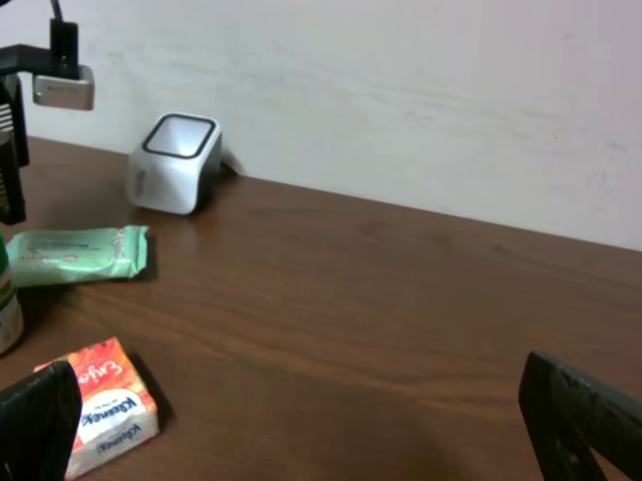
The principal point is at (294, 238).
Report the 3D vector pointing from the gripper's fingertips to the crinkly orange-and-white packet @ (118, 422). Axes: x forward, y left, z up. Units: cm.
[14.1, 9.6, -6.6]
